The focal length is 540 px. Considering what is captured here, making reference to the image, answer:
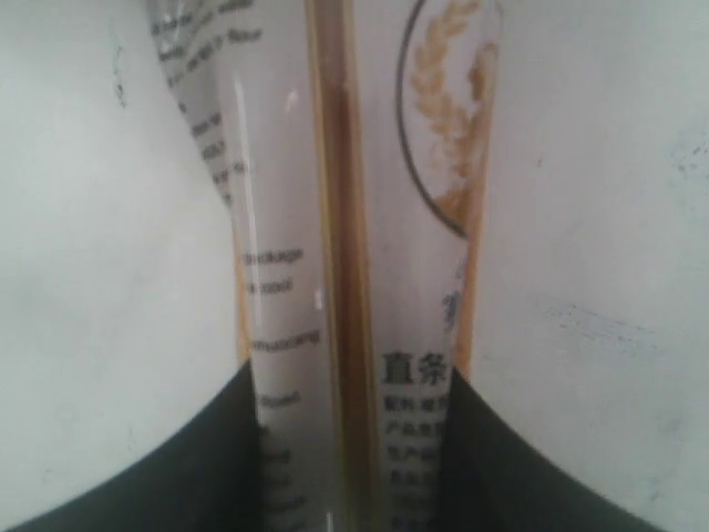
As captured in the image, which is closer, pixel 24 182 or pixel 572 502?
pixel 572 502

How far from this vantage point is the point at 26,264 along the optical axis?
6.83 inches

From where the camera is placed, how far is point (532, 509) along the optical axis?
7.0 centimetres

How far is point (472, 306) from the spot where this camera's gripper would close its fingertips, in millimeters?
48

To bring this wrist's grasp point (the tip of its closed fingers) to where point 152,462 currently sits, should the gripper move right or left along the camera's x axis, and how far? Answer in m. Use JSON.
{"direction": "left", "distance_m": 0.026}

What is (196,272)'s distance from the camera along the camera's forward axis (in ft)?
0.54

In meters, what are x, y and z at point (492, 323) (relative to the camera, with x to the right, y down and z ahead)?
(0.039, 0.022, 0.151)

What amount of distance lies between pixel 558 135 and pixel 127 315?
0.14m

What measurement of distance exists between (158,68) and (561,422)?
0.491 feet

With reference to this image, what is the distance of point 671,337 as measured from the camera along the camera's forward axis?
143 millimetres

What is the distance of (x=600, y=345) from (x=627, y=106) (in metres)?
0.06

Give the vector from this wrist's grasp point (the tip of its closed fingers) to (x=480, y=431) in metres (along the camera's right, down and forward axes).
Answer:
(0.022, -0.001, -0.029)

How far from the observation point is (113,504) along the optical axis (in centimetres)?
6.1

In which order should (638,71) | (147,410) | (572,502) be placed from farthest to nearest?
(147,410), (638,71), (572,502)

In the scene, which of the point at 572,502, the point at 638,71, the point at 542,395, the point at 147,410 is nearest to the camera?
the point at 572,502

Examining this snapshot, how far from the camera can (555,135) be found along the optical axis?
13.9 centimetres

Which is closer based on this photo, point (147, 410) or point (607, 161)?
point (607, 161)

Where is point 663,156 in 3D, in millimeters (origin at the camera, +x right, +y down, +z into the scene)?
(76, -21, 135)

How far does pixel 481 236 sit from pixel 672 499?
91 mm

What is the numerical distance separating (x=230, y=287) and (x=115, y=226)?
40 millimetres

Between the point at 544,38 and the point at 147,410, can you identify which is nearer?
the point at 544,38

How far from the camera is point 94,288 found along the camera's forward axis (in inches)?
6.73

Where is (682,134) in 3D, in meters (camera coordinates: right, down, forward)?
(0.080, -0.026, 0.133)

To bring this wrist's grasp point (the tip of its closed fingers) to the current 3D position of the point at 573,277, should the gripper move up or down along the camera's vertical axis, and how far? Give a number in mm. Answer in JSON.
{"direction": "up", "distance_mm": 23}

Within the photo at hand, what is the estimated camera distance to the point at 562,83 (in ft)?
0.45

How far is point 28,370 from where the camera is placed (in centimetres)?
18.1

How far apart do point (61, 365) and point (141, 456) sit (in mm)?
125
